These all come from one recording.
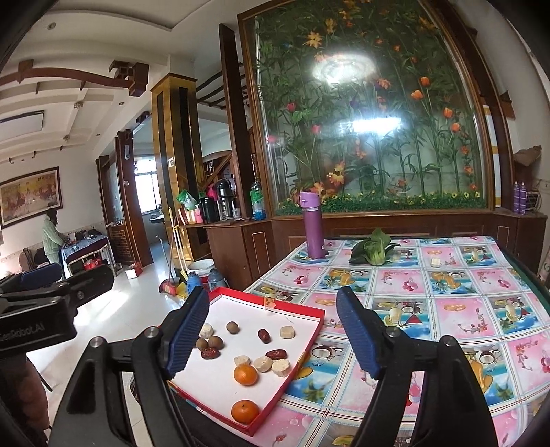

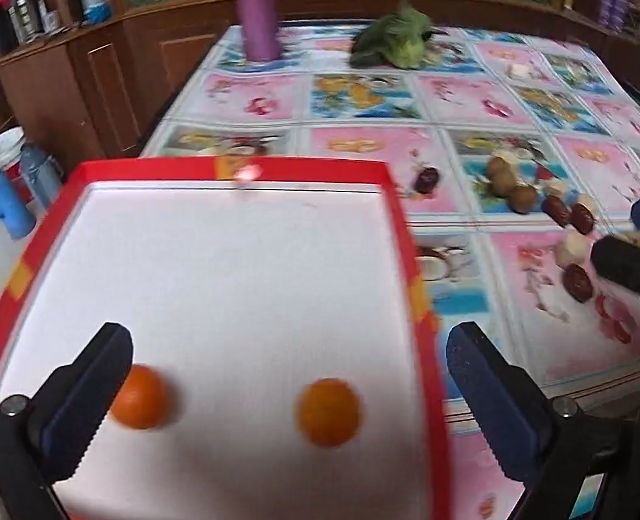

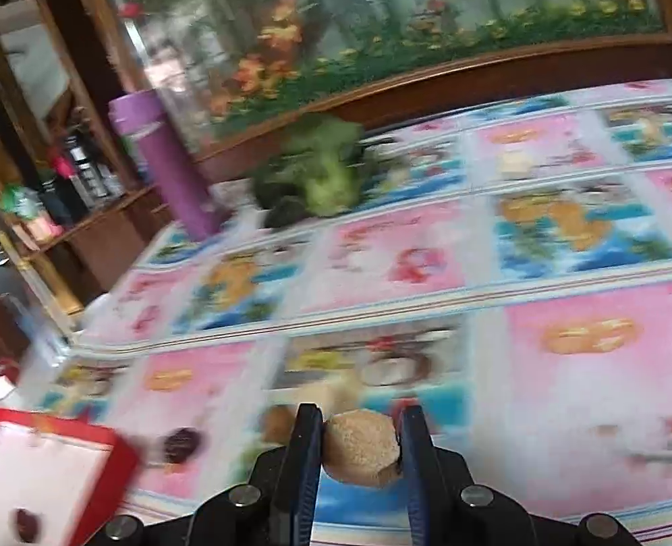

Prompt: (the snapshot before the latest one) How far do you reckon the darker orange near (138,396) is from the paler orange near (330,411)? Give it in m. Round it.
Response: 0.1 m.

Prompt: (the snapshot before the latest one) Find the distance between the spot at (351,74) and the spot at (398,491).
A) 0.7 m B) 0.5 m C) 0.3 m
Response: B

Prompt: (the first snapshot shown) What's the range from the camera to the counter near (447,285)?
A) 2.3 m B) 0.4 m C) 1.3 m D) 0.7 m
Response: B

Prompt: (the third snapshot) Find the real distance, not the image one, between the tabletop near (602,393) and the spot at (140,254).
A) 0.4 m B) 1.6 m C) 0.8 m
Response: B

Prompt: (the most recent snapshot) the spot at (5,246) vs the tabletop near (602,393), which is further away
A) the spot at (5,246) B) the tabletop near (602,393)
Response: A

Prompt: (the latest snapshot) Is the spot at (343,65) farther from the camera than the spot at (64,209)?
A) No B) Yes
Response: A

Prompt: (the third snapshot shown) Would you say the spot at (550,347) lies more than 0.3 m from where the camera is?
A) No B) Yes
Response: A

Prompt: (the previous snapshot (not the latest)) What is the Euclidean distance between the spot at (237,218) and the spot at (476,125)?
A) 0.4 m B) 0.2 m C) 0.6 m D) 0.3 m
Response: D

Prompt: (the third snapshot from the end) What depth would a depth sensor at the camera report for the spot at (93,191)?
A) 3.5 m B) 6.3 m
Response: A

